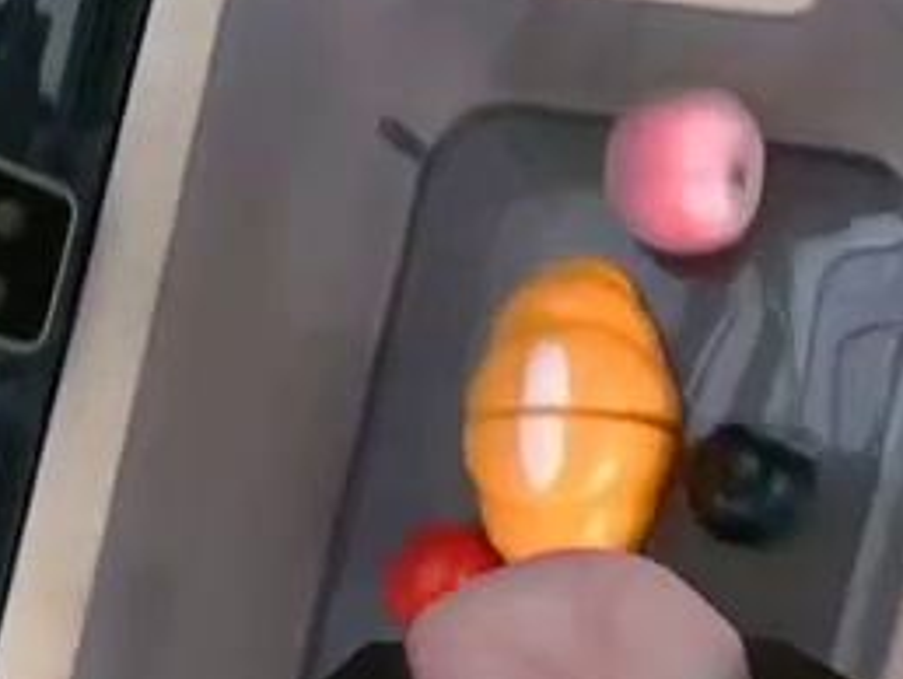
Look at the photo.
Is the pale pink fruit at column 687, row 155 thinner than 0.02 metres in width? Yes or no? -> no
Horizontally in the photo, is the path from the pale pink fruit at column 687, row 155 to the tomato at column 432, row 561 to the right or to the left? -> left
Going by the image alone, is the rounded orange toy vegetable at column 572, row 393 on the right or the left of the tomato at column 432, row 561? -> right
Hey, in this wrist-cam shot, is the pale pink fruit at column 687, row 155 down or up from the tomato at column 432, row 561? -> up
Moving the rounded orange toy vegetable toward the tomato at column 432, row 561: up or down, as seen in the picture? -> down
